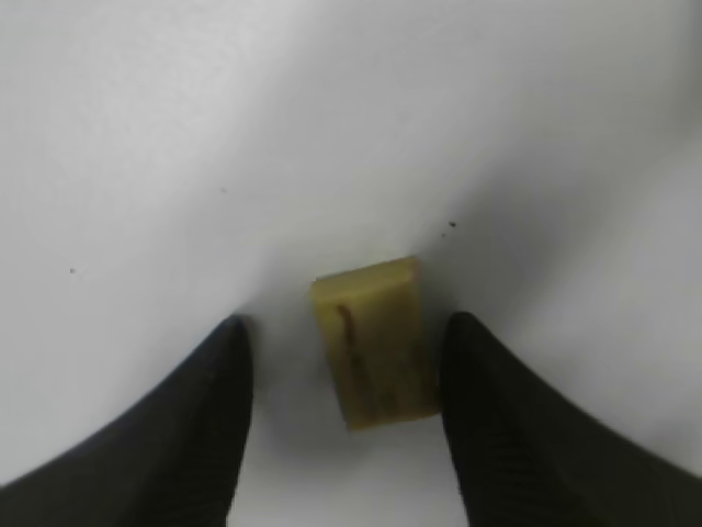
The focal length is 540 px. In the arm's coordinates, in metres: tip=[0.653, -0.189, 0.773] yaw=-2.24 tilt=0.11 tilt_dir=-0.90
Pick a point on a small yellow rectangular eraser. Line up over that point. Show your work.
Small yellow rectangular eraser: at (373, 344)
Where the gripper would land: (348, 356)
Error right in the image ≈ 0.004 m
Error up in the image ≈ 0.010 m
Image right, in the arm's axes = (cos(yaw), sin(yaw)) = (cos(-2.24), sin(-2.24)) = (-0.620, -0.784)
Image up, in the arm's axes = (-sin(yaw), cos(yaw)) = (0.784, -0.620)
Move = error right · image right + error up · image up = 0.004 · (-0.620, -0.784) + 0.010 · (0.784, -0.620) = (0.005, -0.009) m
Goal = tip + move = (0.653, -0.189) + (0.005, -0.009) = (0.658, -0.198) m
Distance to move = √(0.005² + (-0.009)²) = 0.010 m
Lined up to begin with (within 0.02 m)? 0.010 < 0.02, so yes
